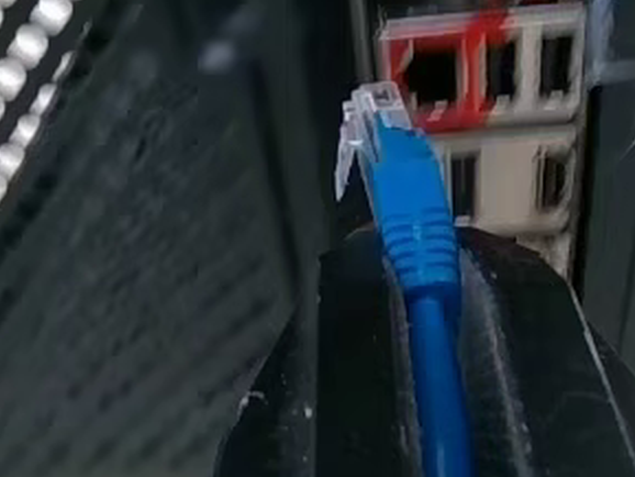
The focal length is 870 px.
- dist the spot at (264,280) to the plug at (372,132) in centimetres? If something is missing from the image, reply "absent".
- Roughly 6.2 centimeters.
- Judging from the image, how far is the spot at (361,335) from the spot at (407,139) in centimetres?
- It comes to 4.2 centimeters.
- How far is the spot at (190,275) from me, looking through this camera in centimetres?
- I'd estimate 16.5 centimeters.
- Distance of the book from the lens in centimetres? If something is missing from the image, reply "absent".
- absent
